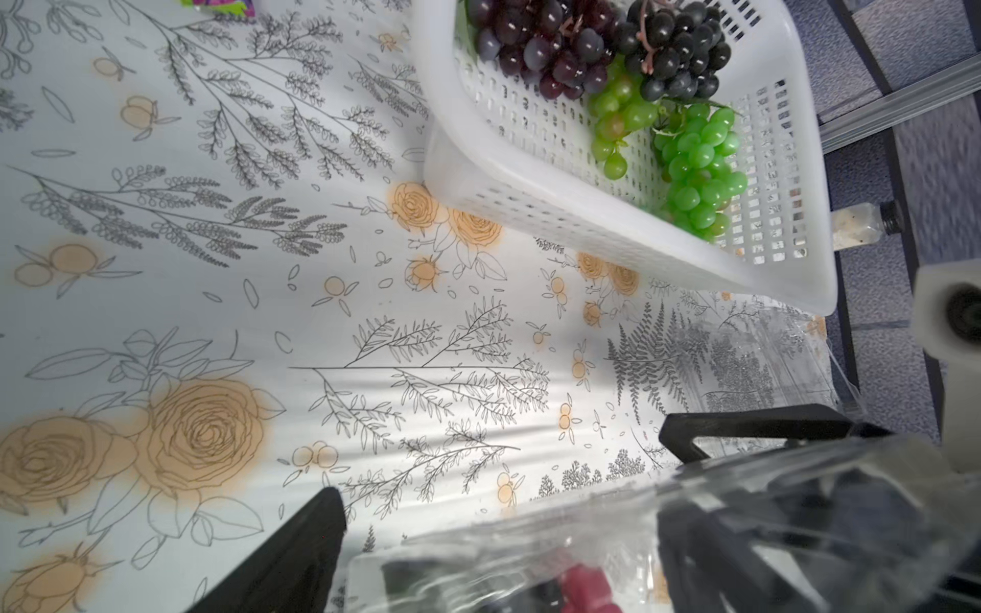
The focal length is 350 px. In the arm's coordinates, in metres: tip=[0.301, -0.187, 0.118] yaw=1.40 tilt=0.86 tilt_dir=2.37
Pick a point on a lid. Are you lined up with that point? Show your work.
Lid: pixel (530, 529)
Going straight down, the gripper lands at: (387, 445)
Gap right in the image ~ 0.092 m
Gap up in the image ~ -0.055 m
Image right, in the arm's axes = (cos(yaw), sin(yaw)) = (cos(1.40), sin(1.40)) = (0.170, 0.985)
Image up, in the arm's axes = (-sin(yaw), cos(yaw)) = (-0.985, 0.170)
Move = gap right * image right + gap up * image up = 0.092 * (0.170, 0.985) + (-0.055) * (-0.985, 0.170) = (0.070, 0.081) m
New position = tip + move = (0.301, -0.187) + (0.070, 0.081) = (0.371, -0.106) m
Distance to move = sqrt(0.070**2 + 0.081**2) = 0.107 m
Lined up (within 0.02 m)? 0.107 >= 0.02, so no
